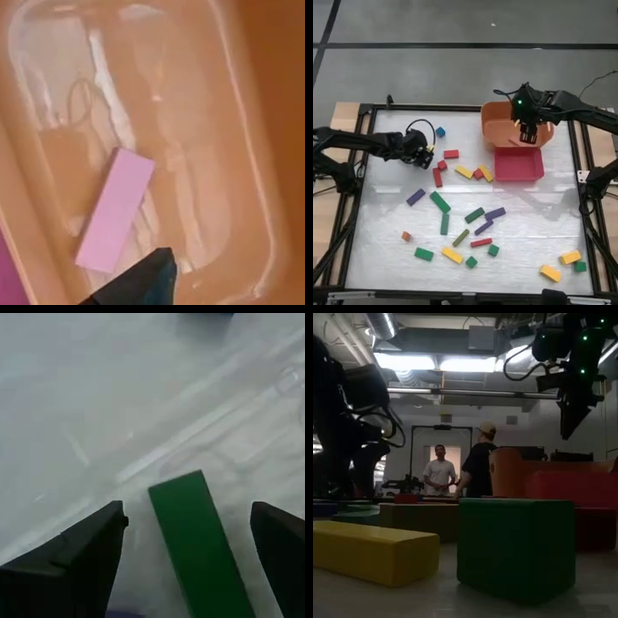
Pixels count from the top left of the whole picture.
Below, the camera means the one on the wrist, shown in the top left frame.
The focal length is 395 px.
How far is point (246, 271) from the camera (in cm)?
29.2
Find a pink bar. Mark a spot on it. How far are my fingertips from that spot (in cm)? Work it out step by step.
Where the fingertips would meet: pixel (246, 271), depth: about 10.9 cm
Pink bar: pixel (115, 212), depth: about 23.7 cm
Forward = object depth - fingertip depth = 23.7 - 10.9 = 12.8 cm
Right of the fingertips: about -6.6 cm
Down from the fingertips: about -1.4 cm
Distance = sqrt(forward^2 + right^2 + down^2) = sqrt(12.8^2 + (-6.6)^2 + (-1.4)^2) = 14.5 cm
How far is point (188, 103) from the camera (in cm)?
26.1
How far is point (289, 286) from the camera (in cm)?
28.0
